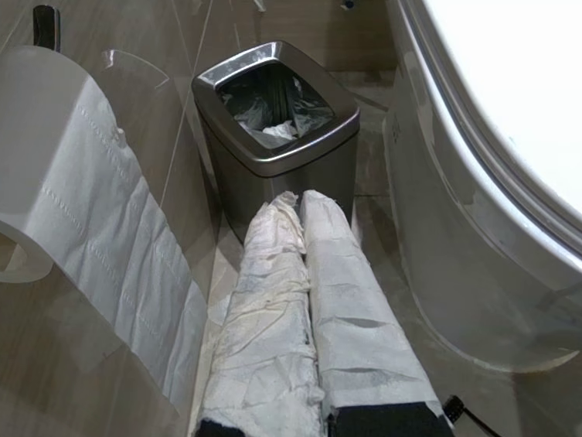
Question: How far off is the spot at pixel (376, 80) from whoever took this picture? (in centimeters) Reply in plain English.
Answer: From the viewpoint of this photo, the spot at pixel (376, 80) is 120.2 centimeters away.

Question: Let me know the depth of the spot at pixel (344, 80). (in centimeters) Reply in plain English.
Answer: The spot at pixel (344, 80) has a depth from the camera of 120.6 centimeters.

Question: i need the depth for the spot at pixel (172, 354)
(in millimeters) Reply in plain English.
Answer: The camera is separated from the spot at pixel (172, 354) by 404 millimeters.

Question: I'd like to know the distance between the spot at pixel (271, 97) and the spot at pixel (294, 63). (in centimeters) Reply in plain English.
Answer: Between the spot at pixel (271, 97) and the spot at pixel (294, 63), the distance is 8.9 centimeters.

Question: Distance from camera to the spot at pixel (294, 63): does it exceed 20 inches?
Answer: Yes

